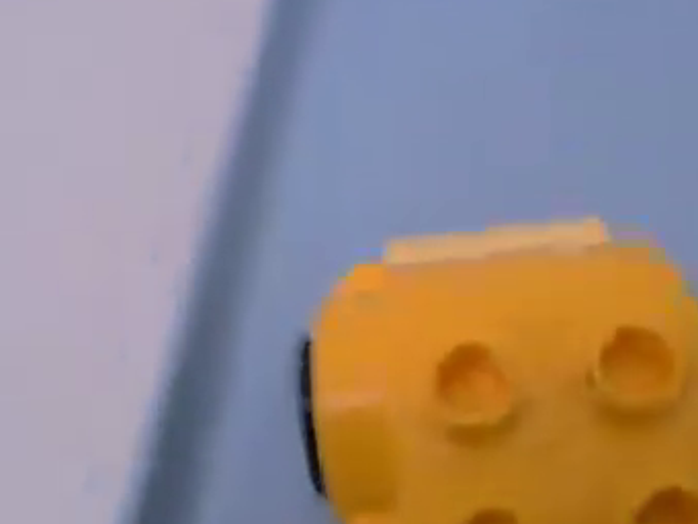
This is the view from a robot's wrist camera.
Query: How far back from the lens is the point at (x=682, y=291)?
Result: 93 mm or so.
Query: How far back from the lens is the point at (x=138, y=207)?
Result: 186 mm or so.
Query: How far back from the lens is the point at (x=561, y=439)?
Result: 83 mm or so.
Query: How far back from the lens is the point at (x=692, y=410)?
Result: 84 mm or so.
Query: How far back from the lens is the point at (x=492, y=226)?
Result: 167 mm or so.
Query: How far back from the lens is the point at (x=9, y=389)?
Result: 167 mm or so.
